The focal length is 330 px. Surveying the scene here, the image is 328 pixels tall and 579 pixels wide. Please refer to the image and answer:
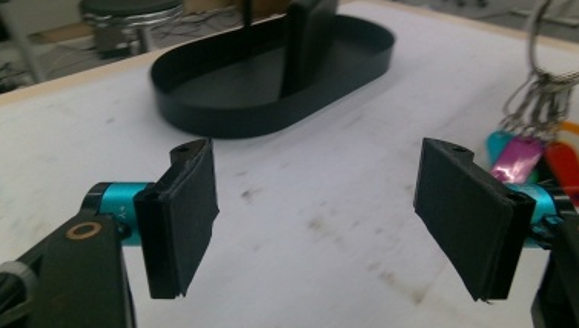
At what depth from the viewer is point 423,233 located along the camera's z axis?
0.205m

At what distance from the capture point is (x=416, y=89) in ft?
1.150

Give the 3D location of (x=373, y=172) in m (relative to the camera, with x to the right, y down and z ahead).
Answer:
(0.062, 0.006, 0.248)

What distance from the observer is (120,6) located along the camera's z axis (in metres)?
0.963

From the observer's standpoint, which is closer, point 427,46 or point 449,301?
point 449,301

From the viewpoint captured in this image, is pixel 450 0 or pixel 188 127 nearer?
pixel 188 127

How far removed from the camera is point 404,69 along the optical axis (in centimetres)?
38.8

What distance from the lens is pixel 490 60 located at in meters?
0.415

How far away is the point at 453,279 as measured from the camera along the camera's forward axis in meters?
0.182

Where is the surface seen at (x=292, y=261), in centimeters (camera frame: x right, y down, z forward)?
(0.2, 5.5, 18.8)

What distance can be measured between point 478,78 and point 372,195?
24.6 centimetres

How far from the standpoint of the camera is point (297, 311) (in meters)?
0.166

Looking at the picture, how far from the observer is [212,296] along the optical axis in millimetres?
171

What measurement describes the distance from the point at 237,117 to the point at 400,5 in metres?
0.564

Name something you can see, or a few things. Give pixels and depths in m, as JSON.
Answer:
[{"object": "keys", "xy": [538, 161], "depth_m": 0.230}]

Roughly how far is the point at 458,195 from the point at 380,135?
0.204 m

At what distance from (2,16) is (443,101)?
5.633 feet

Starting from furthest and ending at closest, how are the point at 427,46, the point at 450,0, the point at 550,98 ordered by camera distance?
the point at 450,0, the point at 427,46, the point at 550,98
